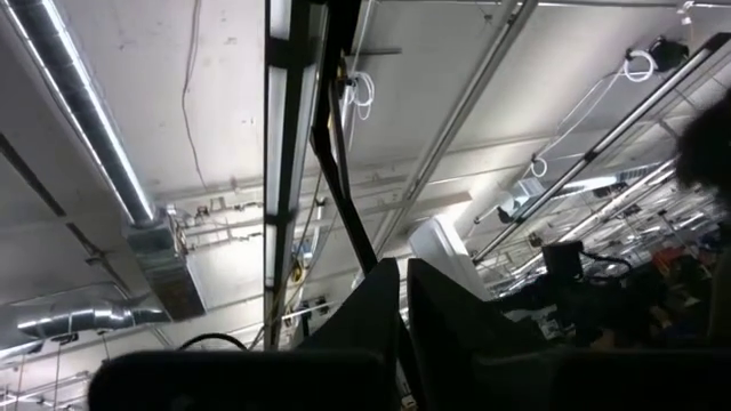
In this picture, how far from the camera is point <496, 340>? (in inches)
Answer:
Around 2.4 inches
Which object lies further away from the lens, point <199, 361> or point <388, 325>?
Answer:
Point <388, 325>
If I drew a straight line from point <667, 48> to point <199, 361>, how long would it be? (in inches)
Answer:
Around 172.0 inches
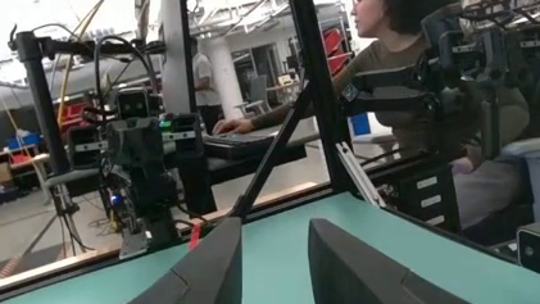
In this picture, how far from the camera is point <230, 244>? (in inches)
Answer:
Around 3.4 inches
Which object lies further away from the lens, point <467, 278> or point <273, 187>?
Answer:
Point <273, 187>
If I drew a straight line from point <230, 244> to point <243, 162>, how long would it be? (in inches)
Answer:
Around 27.8 inches
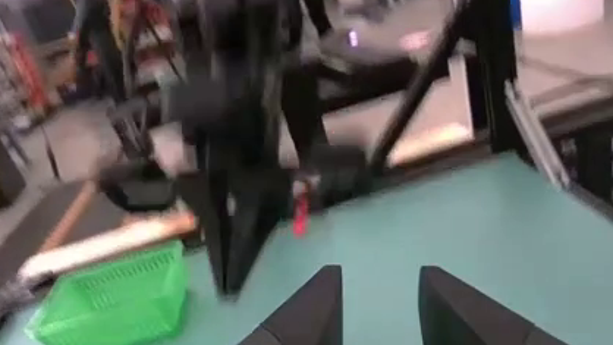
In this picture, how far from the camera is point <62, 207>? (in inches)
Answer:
Around 140.0 inches
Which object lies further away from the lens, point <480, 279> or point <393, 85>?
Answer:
Point <393, 85>
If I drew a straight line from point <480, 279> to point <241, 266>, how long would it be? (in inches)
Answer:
Around 10.7 inches
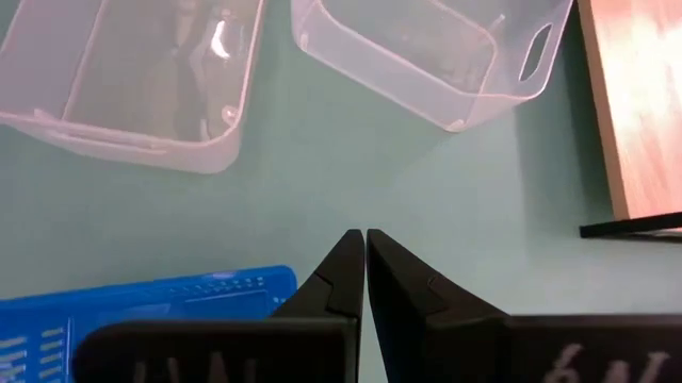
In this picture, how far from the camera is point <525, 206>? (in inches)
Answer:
Around 11.9 inches
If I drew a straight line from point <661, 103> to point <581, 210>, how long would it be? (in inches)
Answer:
Around 4.5 inches
